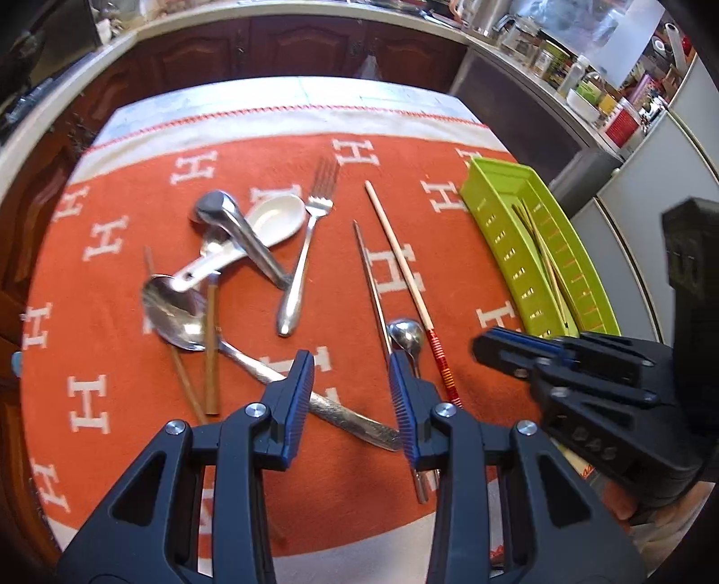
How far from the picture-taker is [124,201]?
0.198 m

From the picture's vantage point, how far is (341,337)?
186 mm

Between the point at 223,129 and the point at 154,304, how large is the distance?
0.230 metres

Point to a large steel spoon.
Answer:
(180, 315)

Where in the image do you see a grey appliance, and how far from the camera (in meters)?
(530, 117), 0.555 meters

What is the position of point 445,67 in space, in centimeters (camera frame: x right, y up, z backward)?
(35.1, 80.7, -76.2)

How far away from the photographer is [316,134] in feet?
0.927

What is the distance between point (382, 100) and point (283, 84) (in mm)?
159

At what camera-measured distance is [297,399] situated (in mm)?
85

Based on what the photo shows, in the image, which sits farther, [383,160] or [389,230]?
[383,160]

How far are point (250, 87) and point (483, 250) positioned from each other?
40.1cm

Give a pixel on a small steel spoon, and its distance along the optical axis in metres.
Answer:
(407, 335), 0.192 metres

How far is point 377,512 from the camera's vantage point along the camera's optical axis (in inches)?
5.27

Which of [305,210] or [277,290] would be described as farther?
[305,210]

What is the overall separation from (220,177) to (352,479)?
273mm

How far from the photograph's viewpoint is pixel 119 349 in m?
0.145

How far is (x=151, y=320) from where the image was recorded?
144 millimetres

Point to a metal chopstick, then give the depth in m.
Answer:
(371,279), 0.209 m

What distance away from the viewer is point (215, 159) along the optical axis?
24.0 cm

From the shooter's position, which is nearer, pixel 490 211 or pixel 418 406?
pixel 418 406

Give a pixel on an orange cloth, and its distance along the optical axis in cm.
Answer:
(342, 485), 14.0 cm

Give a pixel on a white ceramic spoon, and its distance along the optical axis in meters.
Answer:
(270, 225), 0.206 meters

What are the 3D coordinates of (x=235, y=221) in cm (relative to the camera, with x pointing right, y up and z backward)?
(-8.5, 4.4, -18.6)
